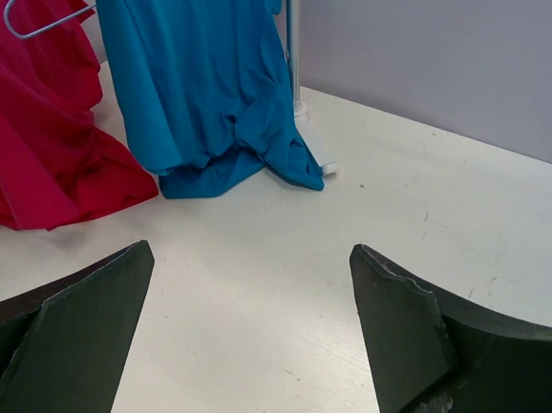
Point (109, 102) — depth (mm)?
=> It's about 795 mm away.
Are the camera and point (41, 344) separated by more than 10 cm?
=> nope
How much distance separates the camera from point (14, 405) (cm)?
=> Roughly 7.0 cm from the viewpoint.
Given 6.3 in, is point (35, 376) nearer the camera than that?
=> yep
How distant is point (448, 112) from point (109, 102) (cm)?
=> Estimated: 69.0 cm.
